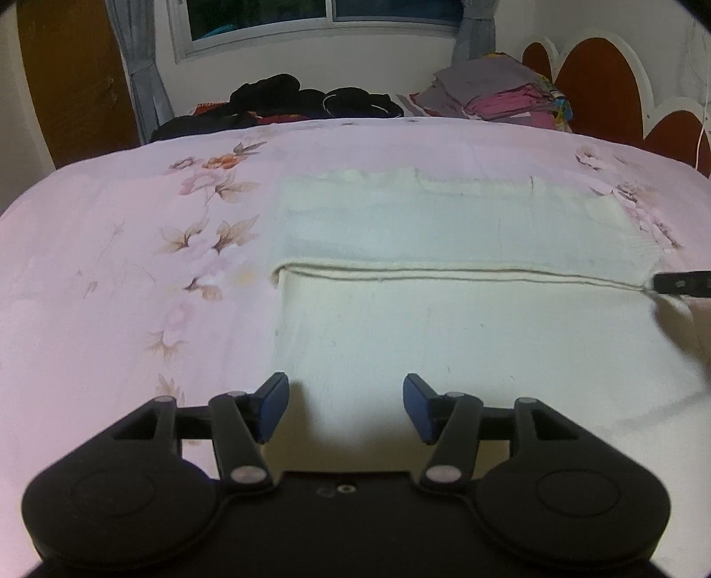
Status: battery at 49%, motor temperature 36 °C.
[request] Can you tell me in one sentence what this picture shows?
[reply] A black gripper faces a pale, partly folded piece of cloth laid on a pink floral bed, with piles of fabric and a window behind it.
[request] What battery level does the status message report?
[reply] The battery is at 49%.
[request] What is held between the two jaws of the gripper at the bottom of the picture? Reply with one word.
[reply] Nothing
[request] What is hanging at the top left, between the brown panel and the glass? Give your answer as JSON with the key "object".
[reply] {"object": "curtain"}
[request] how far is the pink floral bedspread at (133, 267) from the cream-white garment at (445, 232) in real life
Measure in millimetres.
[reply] 275 mm.
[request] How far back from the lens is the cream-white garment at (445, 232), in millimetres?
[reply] 263 mm.
